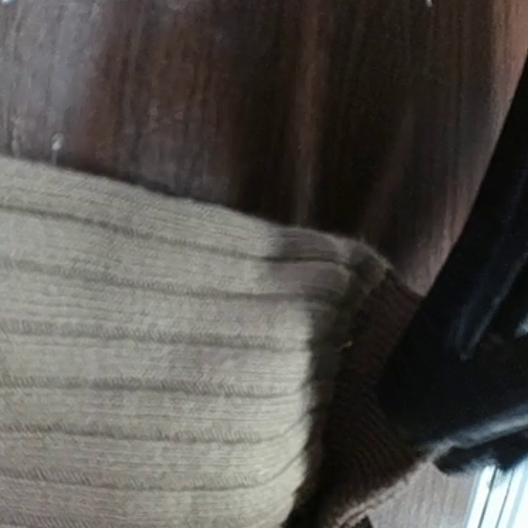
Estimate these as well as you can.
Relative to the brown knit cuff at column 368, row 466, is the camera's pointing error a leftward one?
yes

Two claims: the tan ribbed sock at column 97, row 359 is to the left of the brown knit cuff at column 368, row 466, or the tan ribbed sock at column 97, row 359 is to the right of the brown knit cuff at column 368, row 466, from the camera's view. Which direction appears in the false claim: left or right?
right

